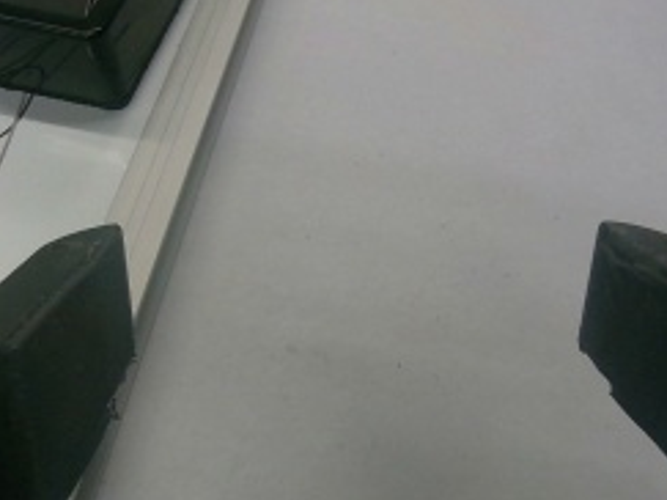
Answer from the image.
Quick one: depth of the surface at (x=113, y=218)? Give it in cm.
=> 15.8
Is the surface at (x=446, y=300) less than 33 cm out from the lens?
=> yes
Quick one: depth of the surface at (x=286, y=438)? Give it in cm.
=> 13.8
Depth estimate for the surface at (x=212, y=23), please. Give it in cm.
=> 19.6
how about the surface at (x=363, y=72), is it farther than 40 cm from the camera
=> no
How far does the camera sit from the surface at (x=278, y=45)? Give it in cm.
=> 20.7
